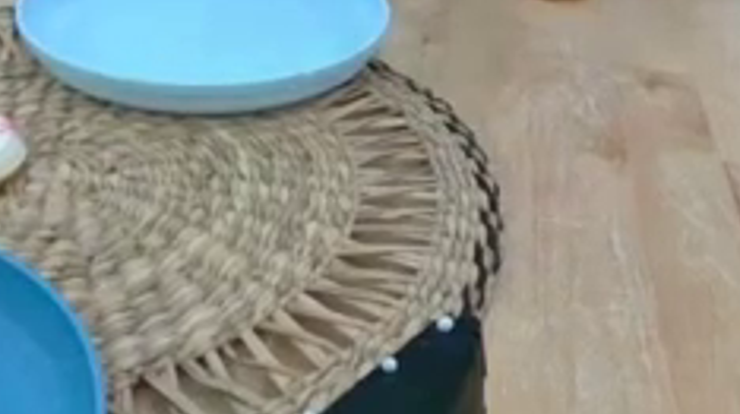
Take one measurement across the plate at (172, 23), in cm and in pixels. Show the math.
Physical size ≈ 17.8 cm
Edge pixels: (20, 26), (387, 26)
Size in the image = 387 − 20 = 367 px
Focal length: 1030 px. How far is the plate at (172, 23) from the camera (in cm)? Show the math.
Distance = focal length × physical size / size in the image = 1030 × 17.8 / 367 = 50.0 cm
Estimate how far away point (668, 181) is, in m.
0.48
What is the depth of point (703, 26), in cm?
64.1
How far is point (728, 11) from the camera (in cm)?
66.6
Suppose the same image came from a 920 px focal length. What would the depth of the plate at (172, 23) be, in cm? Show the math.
Distance = focal length × physical size / size in the image = 920 × 17.8 / 367 = 44.6 cm
